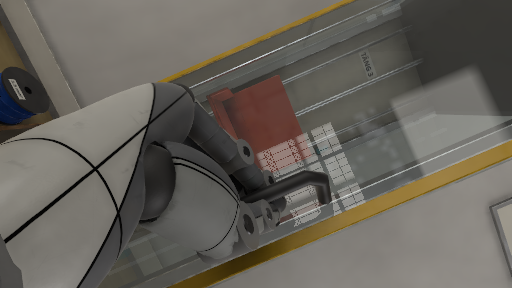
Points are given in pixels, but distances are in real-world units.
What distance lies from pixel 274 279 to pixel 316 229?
29.72 inches

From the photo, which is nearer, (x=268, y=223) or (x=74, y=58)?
(x=268, y=223)

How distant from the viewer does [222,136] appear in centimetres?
15.0

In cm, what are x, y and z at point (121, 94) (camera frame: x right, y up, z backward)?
(-4.8, 1.8, -9.9)

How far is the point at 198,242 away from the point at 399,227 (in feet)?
2.951

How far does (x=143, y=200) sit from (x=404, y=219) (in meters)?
0.927

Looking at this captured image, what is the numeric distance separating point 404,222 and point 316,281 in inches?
12.80

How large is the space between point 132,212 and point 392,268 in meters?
0.982

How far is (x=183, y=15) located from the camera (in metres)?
0.738

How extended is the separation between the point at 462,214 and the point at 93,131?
1.049m

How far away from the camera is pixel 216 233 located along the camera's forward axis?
0.100 metres

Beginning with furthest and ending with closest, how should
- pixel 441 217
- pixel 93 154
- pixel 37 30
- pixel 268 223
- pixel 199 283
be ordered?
pixel 441 217 → pixel 37 30 → pixel 199 283 → pixel 268 223 → pixel 93 154

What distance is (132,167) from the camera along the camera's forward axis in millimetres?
73

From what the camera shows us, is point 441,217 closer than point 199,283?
No

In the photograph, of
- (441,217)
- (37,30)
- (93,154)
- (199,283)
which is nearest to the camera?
(93,154)

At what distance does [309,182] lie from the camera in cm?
16.6

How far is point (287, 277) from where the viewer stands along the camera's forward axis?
2.775 ft

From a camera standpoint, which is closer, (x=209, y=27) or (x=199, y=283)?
(x=199, y=283)

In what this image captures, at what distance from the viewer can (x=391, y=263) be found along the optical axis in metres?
0.854

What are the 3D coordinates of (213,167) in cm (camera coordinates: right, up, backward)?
(-1.5, -0.8, -9.7)

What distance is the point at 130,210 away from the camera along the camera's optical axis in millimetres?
69

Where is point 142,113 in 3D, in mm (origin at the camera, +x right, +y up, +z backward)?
(-37, 10, -91)

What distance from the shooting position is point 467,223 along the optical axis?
0.847 meters
